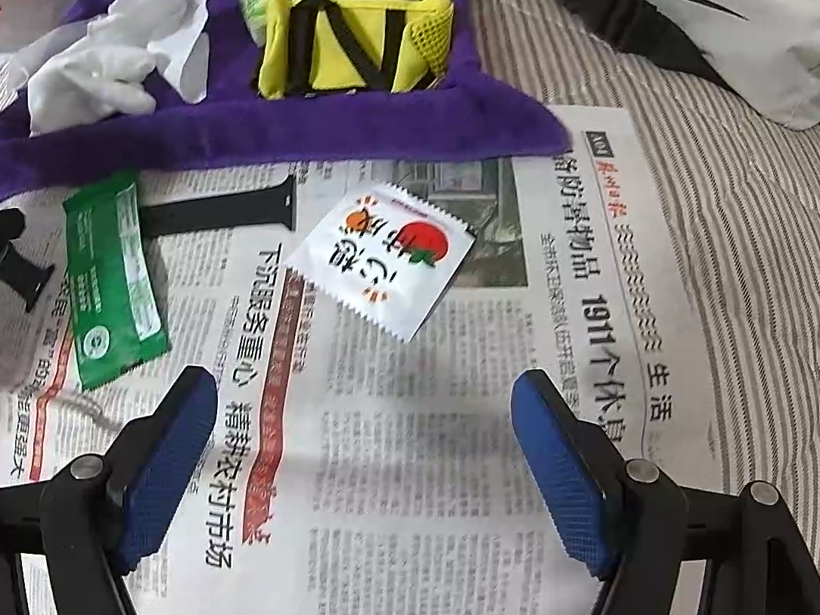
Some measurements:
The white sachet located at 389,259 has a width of 2.6 in.
